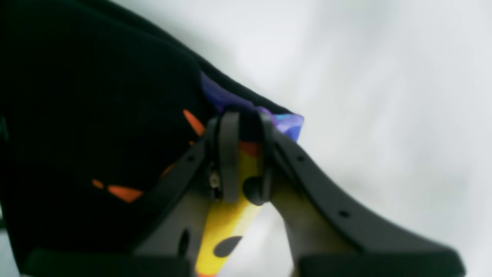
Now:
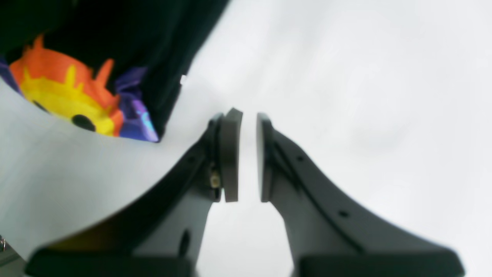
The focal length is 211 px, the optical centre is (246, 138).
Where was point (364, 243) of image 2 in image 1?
on the gripper
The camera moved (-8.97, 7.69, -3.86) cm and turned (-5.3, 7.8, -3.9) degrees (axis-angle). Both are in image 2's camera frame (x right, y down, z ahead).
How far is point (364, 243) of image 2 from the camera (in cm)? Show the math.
In image 1: it moves with the camera, so can't triangulate
Depth by eye: about 4.7 cm
